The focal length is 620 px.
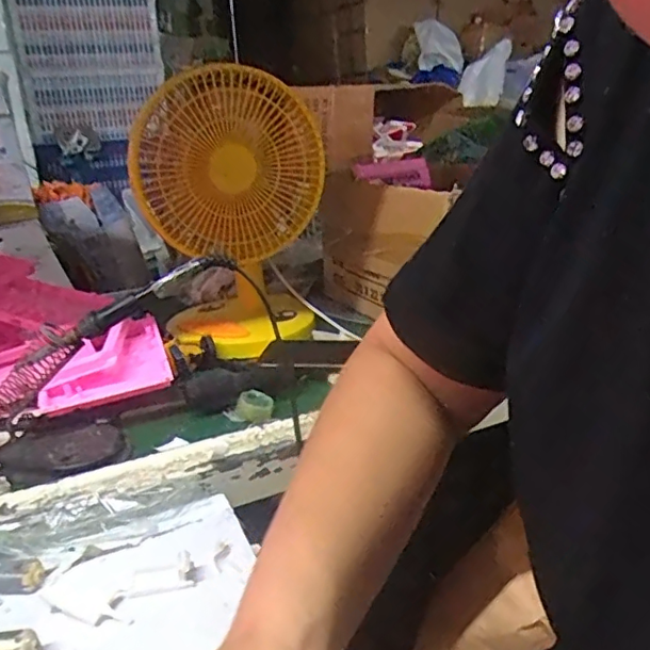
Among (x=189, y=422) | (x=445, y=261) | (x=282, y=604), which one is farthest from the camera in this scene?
(x=189, y=422)

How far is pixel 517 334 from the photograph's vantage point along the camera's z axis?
27.7 centimetres

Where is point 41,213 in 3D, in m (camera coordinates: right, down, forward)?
(-0.889, -0.349, 1.929)

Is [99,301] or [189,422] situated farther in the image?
[99,301]

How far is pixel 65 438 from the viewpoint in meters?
0.553

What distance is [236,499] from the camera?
51.2 cm

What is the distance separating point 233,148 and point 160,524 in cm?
42.2

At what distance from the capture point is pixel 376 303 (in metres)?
0.837

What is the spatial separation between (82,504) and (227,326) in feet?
1.071

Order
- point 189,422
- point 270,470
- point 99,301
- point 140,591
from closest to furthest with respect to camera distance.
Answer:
1. point 140,591
2. point 270,470
3. point 189,422
4. point 99,301

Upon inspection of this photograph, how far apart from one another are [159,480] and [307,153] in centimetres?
41.5

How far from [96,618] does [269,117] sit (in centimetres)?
53.5

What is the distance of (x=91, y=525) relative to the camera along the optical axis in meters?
0.451

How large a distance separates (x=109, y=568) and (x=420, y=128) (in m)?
2.237

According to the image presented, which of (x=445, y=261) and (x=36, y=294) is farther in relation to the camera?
(x=36, y=294)

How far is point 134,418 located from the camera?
1.976 feet

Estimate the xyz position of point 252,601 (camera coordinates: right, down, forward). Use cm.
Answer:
(-2.9, 10.8, 24.1)

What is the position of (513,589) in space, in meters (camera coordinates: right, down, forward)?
(0.254, 0.358, 0.833)

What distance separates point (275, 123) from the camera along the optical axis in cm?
70.6

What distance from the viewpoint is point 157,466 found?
505mm

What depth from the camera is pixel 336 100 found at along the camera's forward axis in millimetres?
1932

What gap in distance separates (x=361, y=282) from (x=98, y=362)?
354 millimetres

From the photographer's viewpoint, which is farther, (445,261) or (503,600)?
(503,600)
